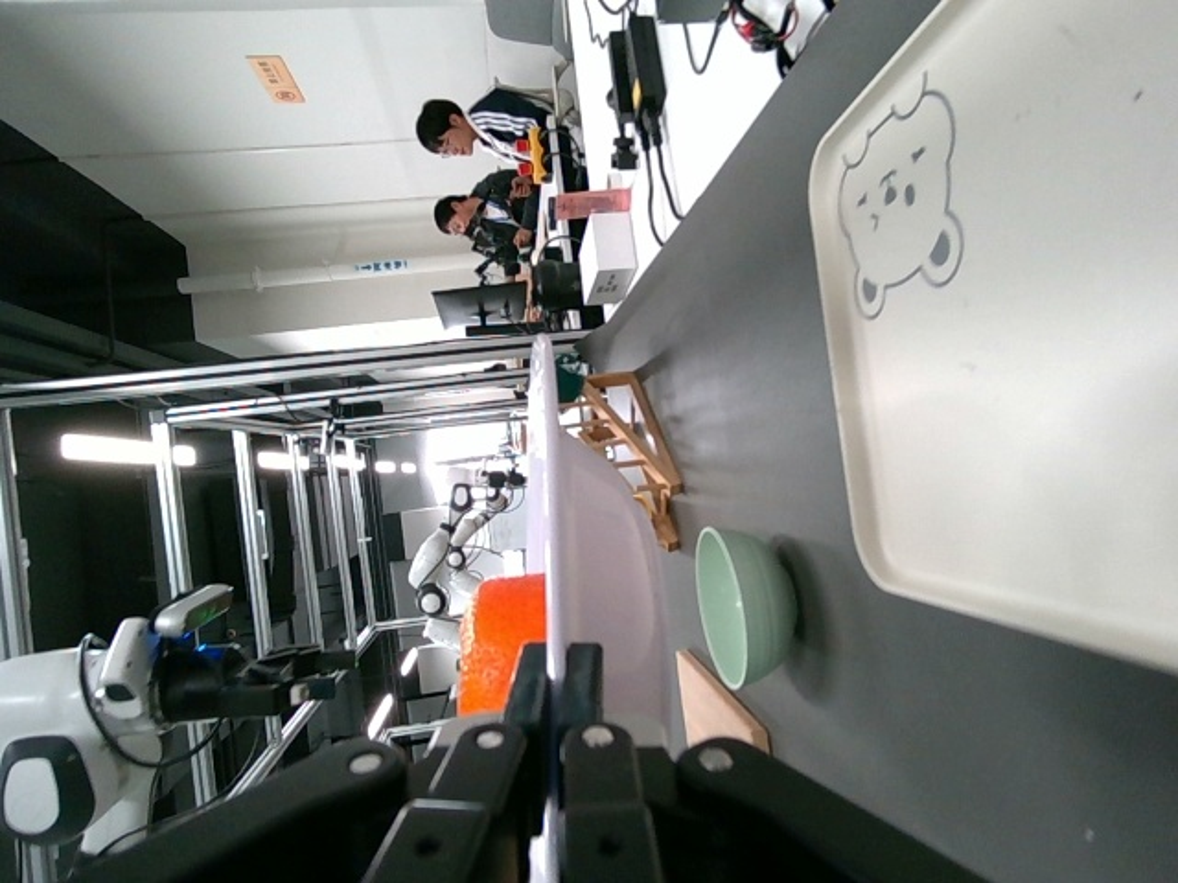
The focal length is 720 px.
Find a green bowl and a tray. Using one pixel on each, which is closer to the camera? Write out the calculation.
Green bowl: pixel (742, 580), depth ~ 54.9 cm
Tray: pixel (996, 183), depth ~ 29.4 cm
Compare the depths: 29.4 < 54.9
Closer to the camera: tray
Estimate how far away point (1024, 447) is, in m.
0.296
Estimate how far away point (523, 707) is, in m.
0.133
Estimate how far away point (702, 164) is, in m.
0.718
